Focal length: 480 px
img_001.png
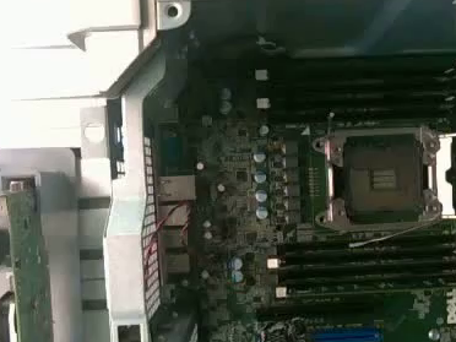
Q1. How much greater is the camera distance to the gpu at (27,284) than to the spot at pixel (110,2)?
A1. About 101 mm

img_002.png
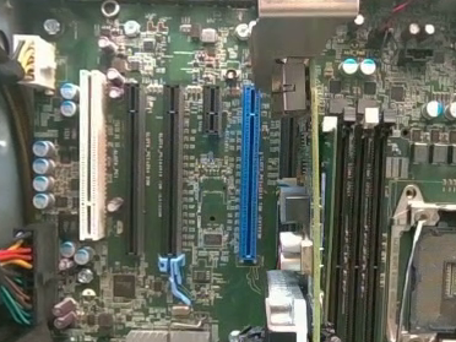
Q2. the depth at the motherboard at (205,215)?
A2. About 261 mm

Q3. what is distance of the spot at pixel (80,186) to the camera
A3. About 253 mm

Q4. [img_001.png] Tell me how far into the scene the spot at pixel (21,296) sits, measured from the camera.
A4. About 305 mm

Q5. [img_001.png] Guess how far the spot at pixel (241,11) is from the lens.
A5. About 250 mm

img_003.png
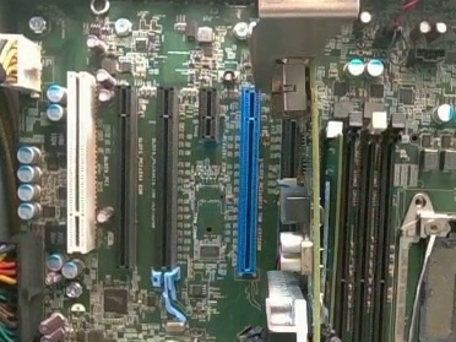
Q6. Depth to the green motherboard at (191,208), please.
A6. About 246 mm

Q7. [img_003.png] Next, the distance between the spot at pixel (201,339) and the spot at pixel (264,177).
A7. About 90 mm

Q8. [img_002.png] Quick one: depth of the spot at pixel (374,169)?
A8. About 253 mm

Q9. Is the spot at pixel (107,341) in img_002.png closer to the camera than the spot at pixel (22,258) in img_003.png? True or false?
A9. False

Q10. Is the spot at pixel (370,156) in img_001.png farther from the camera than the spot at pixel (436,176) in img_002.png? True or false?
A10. True

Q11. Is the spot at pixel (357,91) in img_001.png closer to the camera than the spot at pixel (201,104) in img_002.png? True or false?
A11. False

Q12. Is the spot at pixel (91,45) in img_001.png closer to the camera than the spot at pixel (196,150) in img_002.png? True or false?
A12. True

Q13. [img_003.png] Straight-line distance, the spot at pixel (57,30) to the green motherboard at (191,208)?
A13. About 110 mm

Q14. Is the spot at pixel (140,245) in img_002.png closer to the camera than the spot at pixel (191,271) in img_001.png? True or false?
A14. True

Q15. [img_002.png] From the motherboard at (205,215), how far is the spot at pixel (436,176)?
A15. About 128 mm

